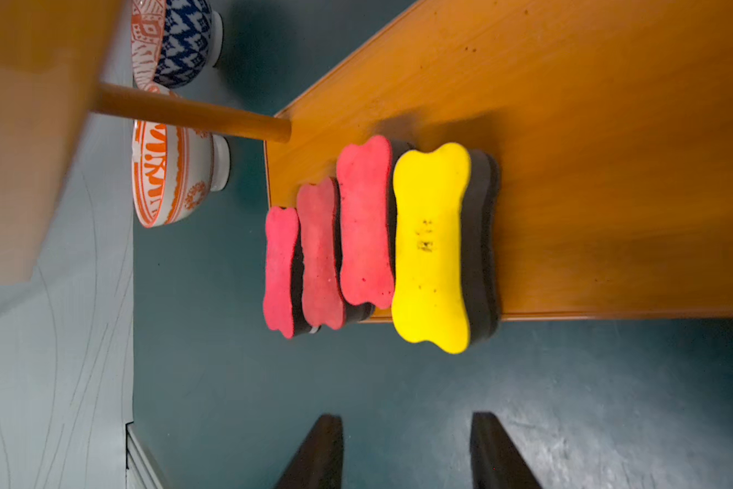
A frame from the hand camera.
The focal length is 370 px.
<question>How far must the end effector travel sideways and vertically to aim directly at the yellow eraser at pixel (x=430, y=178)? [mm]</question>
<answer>Move 10 mm right and 42 mm up to align with the yellow eraser.</answer>
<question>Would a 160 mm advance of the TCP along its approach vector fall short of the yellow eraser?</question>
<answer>nope</answer>
